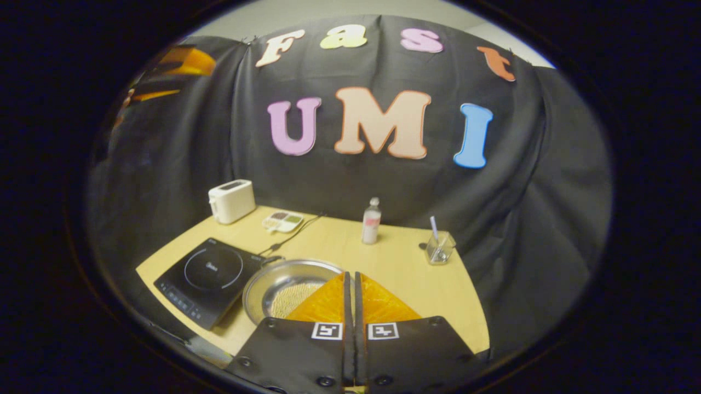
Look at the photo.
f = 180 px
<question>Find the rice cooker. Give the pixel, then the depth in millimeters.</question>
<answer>Not visible</answer>
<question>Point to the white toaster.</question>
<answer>(231, 200)</answer>
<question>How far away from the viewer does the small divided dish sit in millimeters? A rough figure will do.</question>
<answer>753 mm</answer>
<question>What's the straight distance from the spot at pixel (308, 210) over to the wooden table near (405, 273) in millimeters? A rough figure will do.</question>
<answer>579 mm</answer>
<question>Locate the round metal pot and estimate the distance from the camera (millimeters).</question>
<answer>(273, 288), 393 mm</answer>
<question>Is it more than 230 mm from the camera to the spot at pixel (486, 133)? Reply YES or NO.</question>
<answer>YES</answer>
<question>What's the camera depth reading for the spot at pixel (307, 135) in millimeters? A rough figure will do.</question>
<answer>700 mm</answer>
